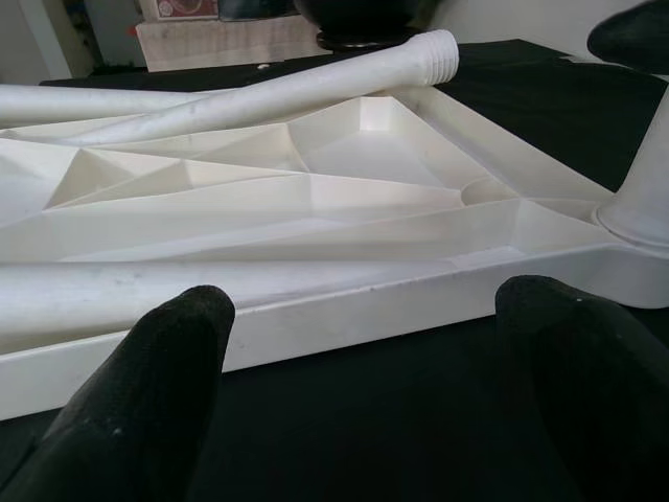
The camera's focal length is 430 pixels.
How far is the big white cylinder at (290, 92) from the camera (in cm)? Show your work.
Actual span ≈ 31.2 cm
Edge pixels: (84, 145), (457, 51)
Apparent span = √((457 - 84)² + (145 - 51)²) = 385 px
Depth = focal length · actual span / apparent span = 430 · 31.2 / 385 = 34.8 cm
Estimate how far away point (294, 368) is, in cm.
17.5
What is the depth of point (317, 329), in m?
0.17
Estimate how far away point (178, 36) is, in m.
1.04
